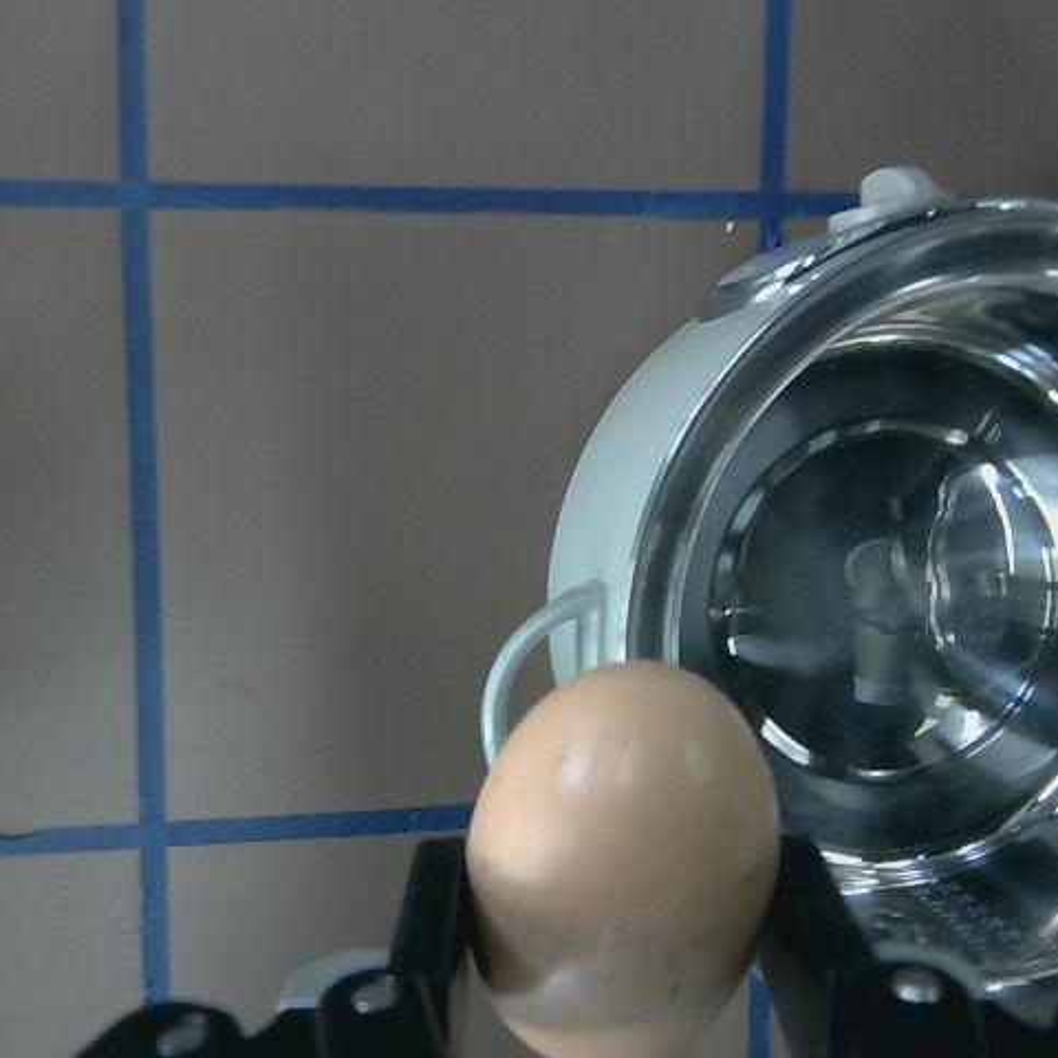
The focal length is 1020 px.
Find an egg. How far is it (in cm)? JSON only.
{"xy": [622, 854], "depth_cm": 13.2}
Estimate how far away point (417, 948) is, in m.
0.124
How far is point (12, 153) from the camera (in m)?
0.375
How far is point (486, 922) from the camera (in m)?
0.138
